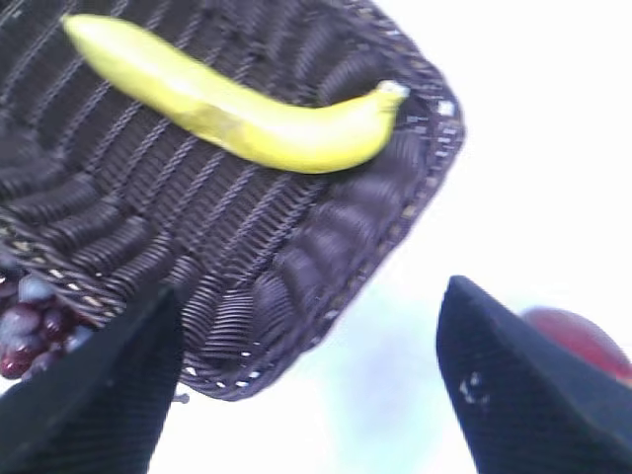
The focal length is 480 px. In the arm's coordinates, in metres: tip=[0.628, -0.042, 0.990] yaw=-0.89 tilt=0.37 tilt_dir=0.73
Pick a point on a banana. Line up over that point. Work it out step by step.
Banana: pixel (248, 110)
Going straight down, the gripper lands at: (313, 254)
Offset right in the picture ≈ -0.034 m
Offset up in the picture ≈ 0.075 m
Picture right, in the arm's axes = (cos(yaw), sin(yaw)) = (cos(-0.89), sin(-0.89)) = (0.629, -0.777)
Picture up, in the arm's axes = (-sin(yaw), cos(yaw)) = (0.777, 0.629)
Move = offset right × picture right + offset up × picture up = -0.034 × (0.629, -0.777) + 0.075 × (0.777, 0.629) = (0.037, 0.074) m
Goal = tip + move = (0.628, -0.042) + (0.037, 0.074) = (0.665, 0.032) m
Length of the move = √(0.037² + 0.074²) = 0.083 m
Already lined up (within 0.02 m)? 0.083 ≥ 0.02, so no
